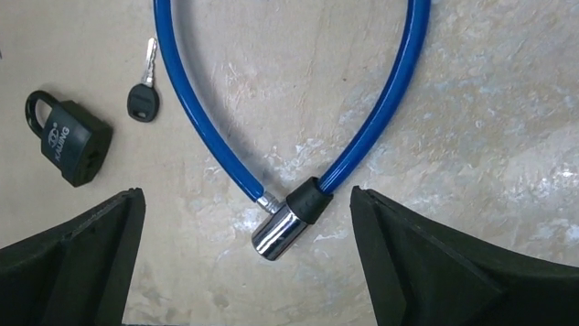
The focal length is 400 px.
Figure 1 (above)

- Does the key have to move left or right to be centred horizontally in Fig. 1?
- right
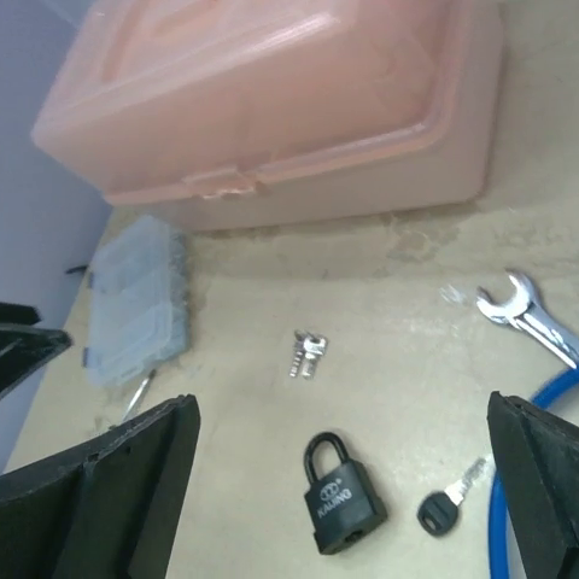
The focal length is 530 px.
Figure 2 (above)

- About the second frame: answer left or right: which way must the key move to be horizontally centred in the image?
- left
